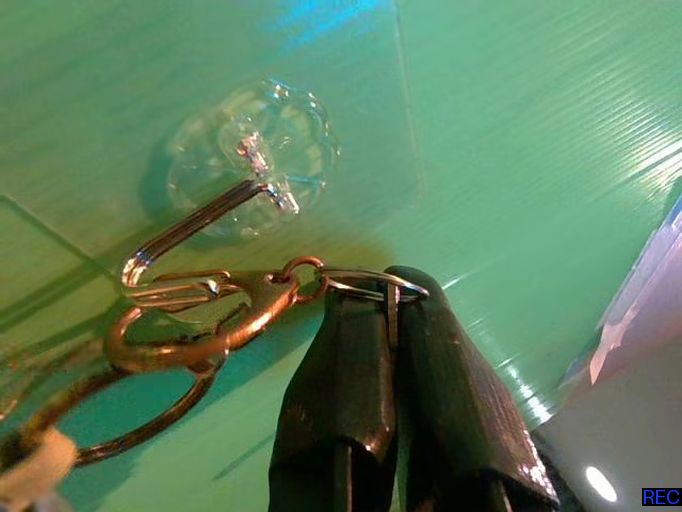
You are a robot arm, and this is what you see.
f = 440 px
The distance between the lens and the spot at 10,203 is 6.5 centimetres.
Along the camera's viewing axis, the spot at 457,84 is 8.6 centimetres out.
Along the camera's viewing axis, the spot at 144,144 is 6.9 centimetres out.
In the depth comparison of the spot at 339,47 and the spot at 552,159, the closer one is the spot at 339,47.
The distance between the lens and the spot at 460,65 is 8.4 centimetres.
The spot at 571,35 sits 9.2 centimetres from the camera.
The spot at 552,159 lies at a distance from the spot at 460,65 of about 4.7 centimetres.
